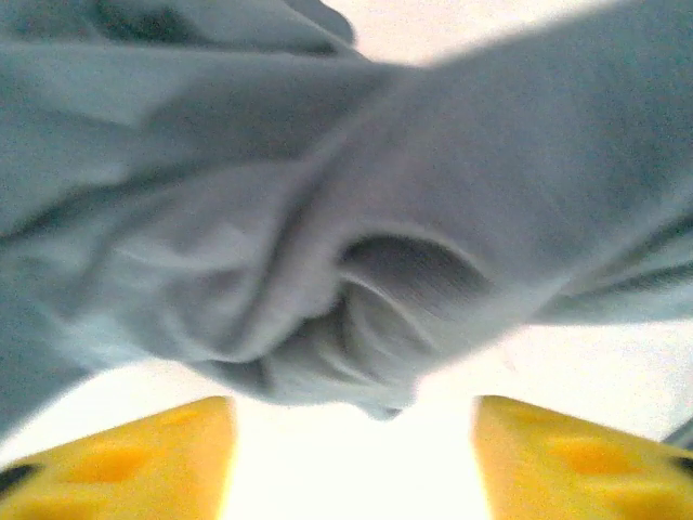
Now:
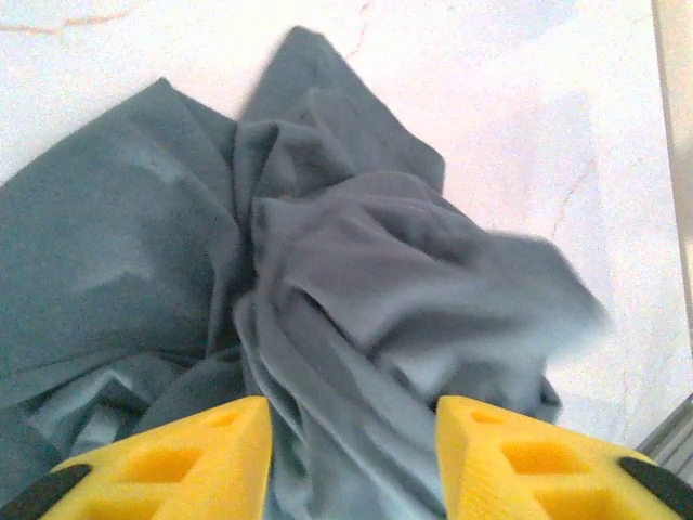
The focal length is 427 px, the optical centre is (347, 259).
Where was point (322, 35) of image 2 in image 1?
out of view
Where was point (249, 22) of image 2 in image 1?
out of view
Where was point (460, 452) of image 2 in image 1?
on the gripper
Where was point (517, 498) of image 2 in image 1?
on the gripper
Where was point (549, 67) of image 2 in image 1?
out of view
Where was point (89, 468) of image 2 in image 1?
on the gripper
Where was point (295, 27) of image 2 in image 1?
out of view
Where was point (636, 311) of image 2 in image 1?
out of view
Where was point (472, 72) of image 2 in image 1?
out of view
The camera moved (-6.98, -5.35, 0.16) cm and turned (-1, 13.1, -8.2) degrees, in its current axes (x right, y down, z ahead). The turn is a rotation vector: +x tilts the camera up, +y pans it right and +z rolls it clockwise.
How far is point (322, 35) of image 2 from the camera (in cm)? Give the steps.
Match in image 1: out of view, so can't triangulate
Depth: about 25.8 cm
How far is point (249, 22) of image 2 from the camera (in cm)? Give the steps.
Match in image 1: out of view, so can't triangulate
Depth: about 23.6 cm
